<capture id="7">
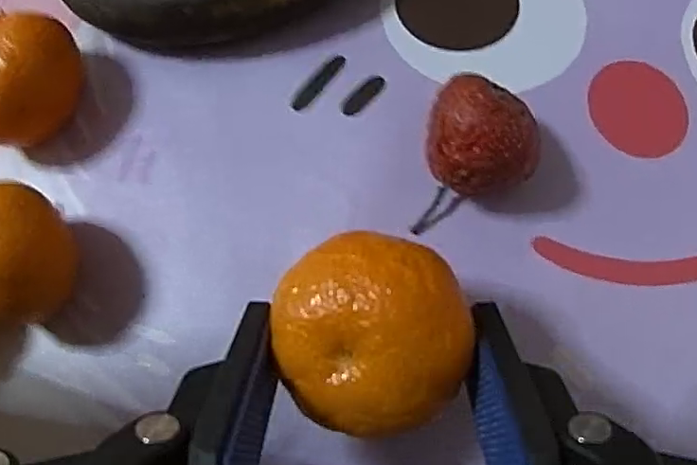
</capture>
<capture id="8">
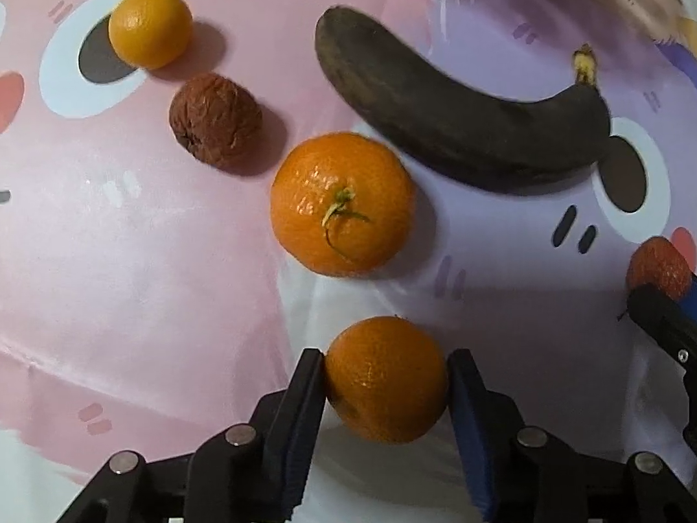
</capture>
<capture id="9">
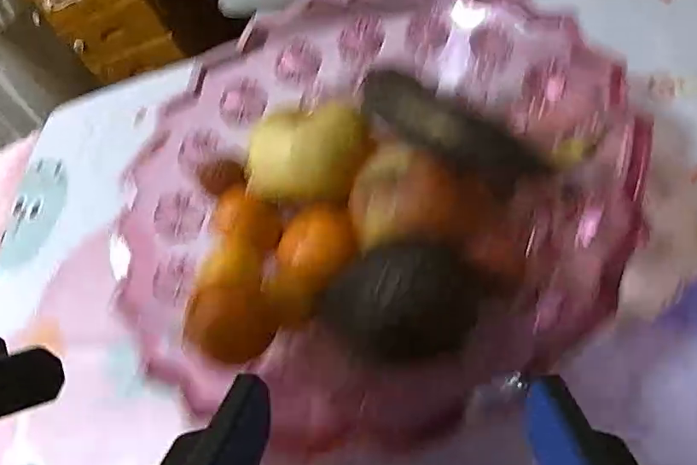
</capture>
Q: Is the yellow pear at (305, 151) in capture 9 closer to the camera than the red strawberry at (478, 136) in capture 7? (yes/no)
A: No
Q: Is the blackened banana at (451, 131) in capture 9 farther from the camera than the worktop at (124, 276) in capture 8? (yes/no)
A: Yes
